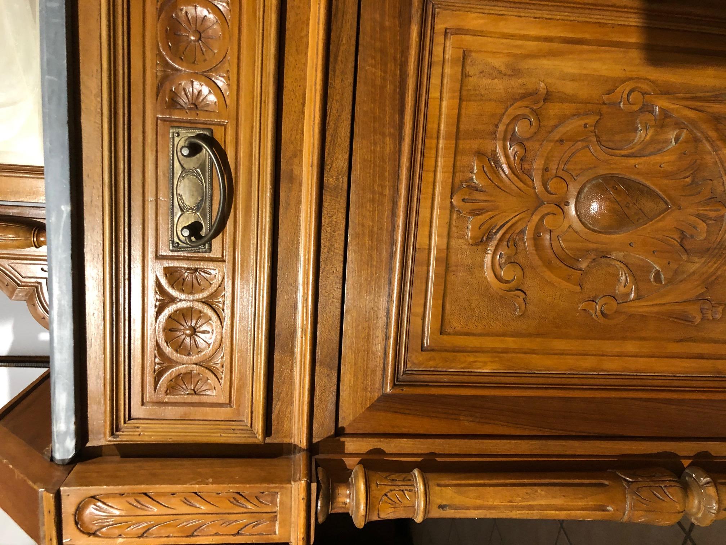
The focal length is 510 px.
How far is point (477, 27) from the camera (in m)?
0.43
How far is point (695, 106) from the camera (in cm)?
45.9
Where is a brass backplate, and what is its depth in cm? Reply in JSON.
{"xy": [188, 190], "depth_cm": 41.8}
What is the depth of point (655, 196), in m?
0.46
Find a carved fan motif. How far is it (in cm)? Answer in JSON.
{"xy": [192, 97], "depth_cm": 41.3}
